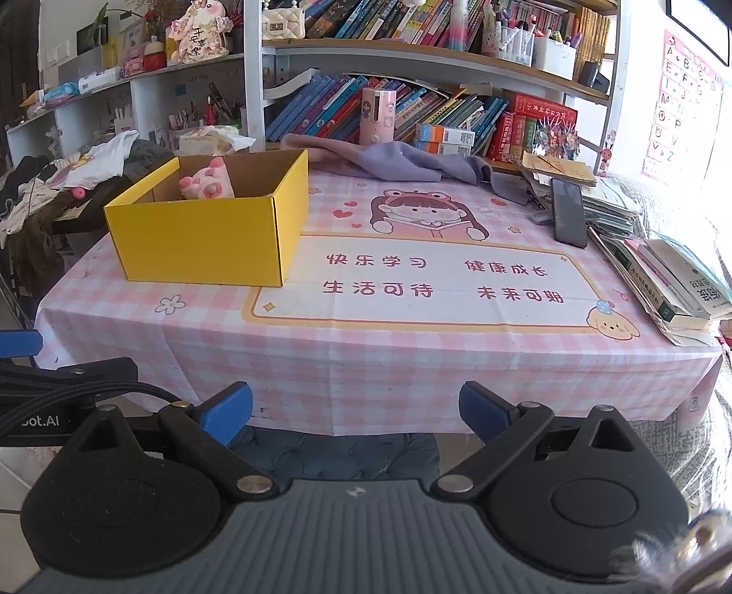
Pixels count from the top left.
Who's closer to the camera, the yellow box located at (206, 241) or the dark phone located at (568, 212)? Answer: The yellow box.
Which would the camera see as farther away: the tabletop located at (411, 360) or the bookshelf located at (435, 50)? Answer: The bookshelf.
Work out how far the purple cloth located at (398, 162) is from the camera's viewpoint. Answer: 69.9 centimeters.
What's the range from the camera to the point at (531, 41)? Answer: 54.4 centimeters.
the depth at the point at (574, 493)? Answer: 4.5 centimeters.
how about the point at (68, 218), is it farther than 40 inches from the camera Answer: Nope.
